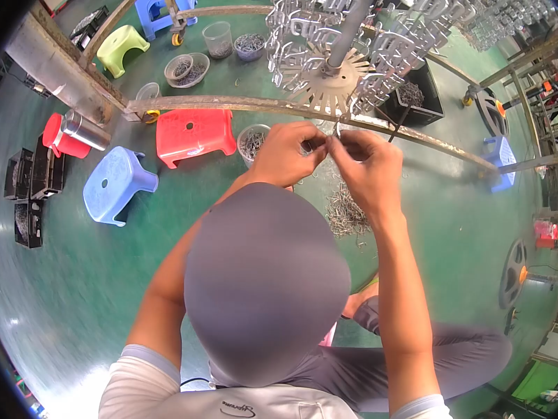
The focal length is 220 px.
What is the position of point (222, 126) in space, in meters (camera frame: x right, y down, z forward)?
(-0.162, -0.233, 0.558)

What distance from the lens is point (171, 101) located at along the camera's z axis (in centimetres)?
49.6

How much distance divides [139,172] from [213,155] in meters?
0.264

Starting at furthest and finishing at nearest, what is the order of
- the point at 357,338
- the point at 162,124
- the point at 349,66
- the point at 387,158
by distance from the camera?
the point at 357,338
the point at 162,124
the point at 349,66
the point at 387,158

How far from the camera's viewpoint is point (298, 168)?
29.0 cm

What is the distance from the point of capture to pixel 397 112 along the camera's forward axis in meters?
0.627

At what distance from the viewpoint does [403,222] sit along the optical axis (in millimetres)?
257

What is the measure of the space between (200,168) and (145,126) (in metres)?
0.290

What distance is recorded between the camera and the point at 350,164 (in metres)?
0.251

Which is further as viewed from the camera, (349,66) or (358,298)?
(358,298)

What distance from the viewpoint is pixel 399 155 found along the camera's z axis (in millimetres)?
233

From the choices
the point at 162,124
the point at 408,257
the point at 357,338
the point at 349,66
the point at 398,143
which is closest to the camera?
the point at 408,257

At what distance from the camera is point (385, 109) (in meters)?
0.693

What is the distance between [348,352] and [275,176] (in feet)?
1.318

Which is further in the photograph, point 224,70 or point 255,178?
point 224,70

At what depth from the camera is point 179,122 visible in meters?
0.560

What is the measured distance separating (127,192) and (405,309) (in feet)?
2.333

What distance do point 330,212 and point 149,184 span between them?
0.591 metres

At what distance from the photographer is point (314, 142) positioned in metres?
0.354

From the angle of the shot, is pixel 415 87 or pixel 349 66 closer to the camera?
pixel 349 66

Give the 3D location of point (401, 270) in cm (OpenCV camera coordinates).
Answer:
(16.3, 8.2, 24.6)

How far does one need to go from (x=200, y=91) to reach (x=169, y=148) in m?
0.282

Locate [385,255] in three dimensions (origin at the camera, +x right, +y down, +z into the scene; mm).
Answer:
(144, 63, 260)
